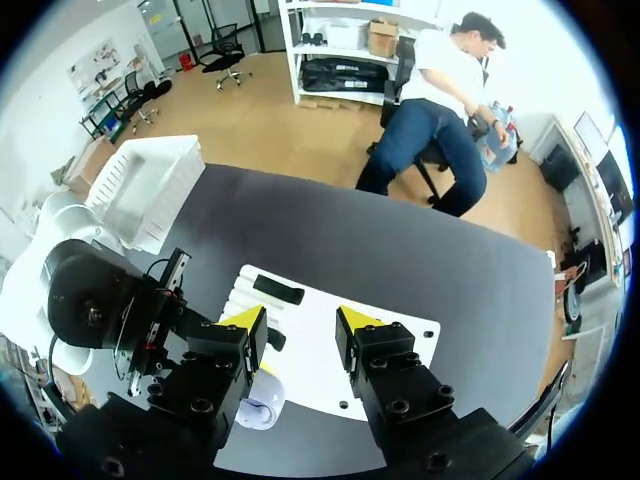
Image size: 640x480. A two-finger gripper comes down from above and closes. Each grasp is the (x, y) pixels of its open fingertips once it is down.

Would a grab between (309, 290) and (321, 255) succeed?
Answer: No

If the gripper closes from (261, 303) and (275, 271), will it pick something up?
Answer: Yes

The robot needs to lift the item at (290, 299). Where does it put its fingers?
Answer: [[275, 306], [286, 277]]

